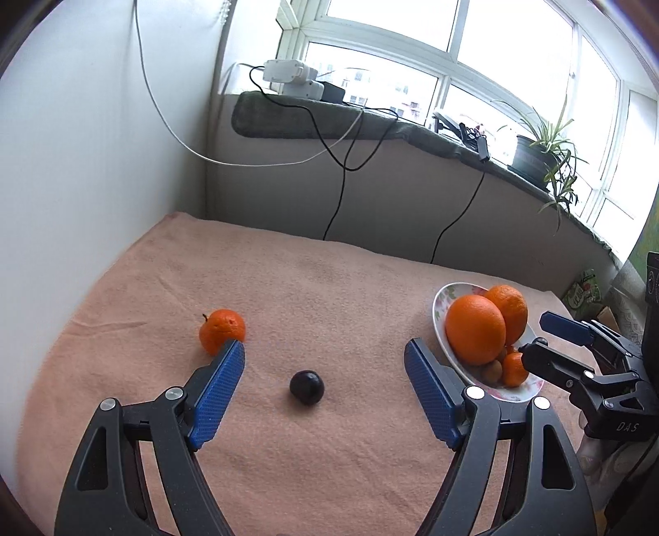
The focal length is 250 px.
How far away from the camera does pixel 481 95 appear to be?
0.844 meters

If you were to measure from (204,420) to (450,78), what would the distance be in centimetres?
139.4

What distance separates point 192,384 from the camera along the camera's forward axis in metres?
0.077

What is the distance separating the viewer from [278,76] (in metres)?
0.376

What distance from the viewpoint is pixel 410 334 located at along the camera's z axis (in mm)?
257

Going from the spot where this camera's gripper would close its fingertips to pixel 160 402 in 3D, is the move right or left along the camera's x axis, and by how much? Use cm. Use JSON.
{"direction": "left", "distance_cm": 5.5}

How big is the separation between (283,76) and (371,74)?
0.839 m

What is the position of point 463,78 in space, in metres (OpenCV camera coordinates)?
(0.664, -0.940, 0.800)

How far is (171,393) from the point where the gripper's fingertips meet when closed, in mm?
81

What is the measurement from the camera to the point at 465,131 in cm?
47.5

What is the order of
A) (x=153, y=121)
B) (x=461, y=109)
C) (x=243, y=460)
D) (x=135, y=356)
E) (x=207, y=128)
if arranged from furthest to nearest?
1. (x=461, y=109)
2. (x=207, y=128)
3. (x=153, y=121)
4. (x=135, y=356)
5. (x=243, y=460)

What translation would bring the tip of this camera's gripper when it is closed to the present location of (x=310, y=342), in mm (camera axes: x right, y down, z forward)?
(-13, 28, 99)

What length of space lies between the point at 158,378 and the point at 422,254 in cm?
52.3

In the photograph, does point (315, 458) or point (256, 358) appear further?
point (256, 358)

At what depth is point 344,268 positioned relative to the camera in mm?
323

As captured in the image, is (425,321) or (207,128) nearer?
(425,321)

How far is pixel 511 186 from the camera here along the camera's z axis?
1.401ft

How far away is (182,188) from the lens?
1.216 feet

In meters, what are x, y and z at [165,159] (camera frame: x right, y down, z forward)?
(-0.233, -0.167, 0.289)

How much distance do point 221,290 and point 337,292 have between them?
128 mm

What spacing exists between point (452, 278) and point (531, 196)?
14.04 inches

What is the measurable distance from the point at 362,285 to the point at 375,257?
0.074 metres

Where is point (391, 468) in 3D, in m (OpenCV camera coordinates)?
(0.050, 0.145, 0.144)

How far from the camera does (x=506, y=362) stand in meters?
0.208

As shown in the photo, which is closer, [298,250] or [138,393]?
[138,393]

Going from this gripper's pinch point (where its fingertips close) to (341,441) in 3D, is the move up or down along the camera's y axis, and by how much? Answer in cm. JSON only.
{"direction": "down", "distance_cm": 8.9}

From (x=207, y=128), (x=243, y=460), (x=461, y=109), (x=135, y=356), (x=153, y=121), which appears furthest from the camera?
(x=461, y=109)
